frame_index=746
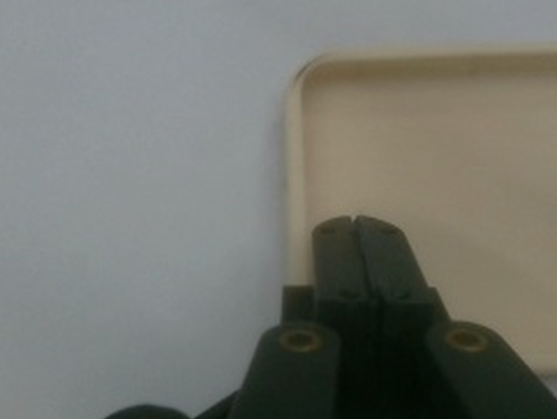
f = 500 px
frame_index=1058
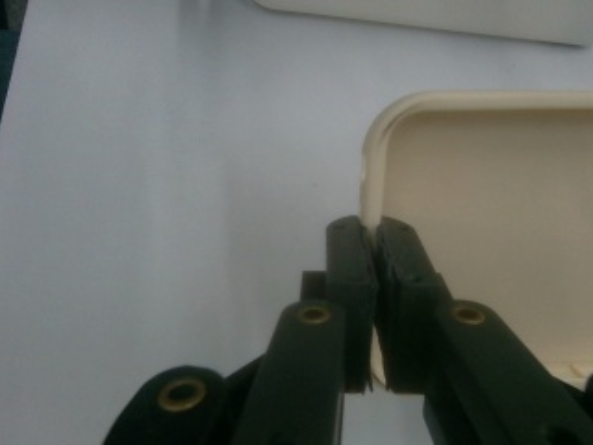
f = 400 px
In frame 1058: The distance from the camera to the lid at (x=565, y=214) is 13 centimeters.
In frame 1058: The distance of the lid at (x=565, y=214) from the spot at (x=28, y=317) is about 20 centimeters.
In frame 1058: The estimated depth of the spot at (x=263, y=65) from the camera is 23 centimeters.
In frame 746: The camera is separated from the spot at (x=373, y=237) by 9 centimeters.
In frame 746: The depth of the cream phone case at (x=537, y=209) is 12 centimeters.
